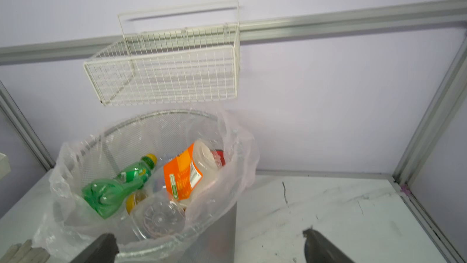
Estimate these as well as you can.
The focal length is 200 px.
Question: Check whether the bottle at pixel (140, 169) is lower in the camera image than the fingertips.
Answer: No.

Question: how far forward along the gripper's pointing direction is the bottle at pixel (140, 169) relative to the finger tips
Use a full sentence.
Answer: Looking down the gripper's axis, the fingertips are behind the bottle at pixel (140, 169) by 22.8 cm.

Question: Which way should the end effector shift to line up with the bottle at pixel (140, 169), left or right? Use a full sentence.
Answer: Relative to my fingers, the bottle at pixel (140, 169) is on my left.

